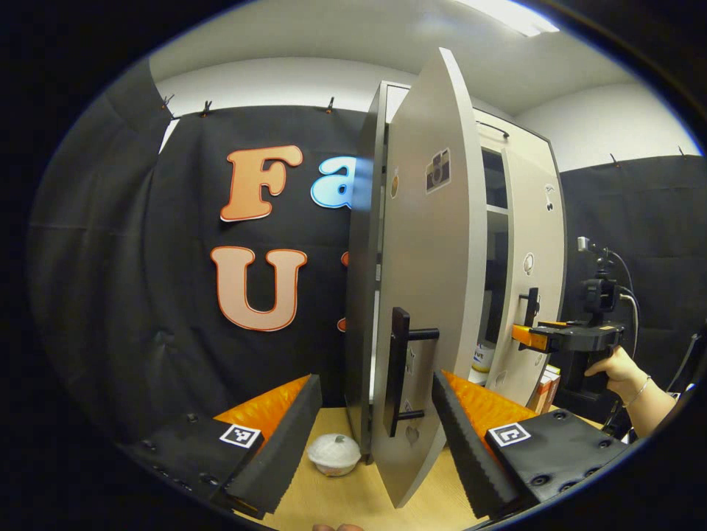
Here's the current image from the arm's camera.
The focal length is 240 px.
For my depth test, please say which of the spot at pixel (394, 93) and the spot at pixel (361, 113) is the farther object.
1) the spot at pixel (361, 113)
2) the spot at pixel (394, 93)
1) the spot at pixel (361, 113)
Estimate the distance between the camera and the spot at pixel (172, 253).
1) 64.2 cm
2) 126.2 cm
1) 64.2 cm
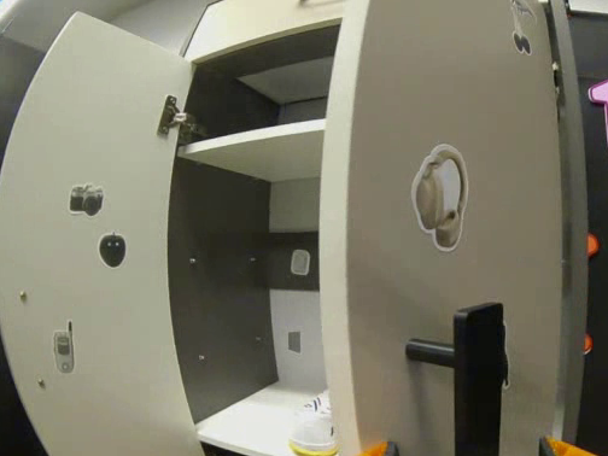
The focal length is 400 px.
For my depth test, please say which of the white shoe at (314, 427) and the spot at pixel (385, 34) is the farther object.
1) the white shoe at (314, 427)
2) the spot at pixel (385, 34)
1) the white shoe at (314, 427)
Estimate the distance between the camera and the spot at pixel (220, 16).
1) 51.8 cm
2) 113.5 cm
1) 51.8 cm
